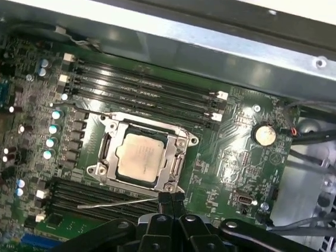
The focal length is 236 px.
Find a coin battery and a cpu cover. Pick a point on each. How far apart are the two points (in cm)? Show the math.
Coin battery: at (263, 135), depth ≈ 22.8 cm
Cpu cover: at (144, 126), depth ≈ 23.3 cm
Gap across the image ≈ 11.7 cm
Depth gap = 23.3 − 22.8 = 0.5 cm
Distance = √(gap across the image² + depth gap²) = √(11.7² + 0.5²) = 11.7 cm
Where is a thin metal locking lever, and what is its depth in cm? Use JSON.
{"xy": [116, 204], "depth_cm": 24.0}
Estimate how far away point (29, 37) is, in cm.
23.3
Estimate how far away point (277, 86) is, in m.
0.187
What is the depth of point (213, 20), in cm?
8.4
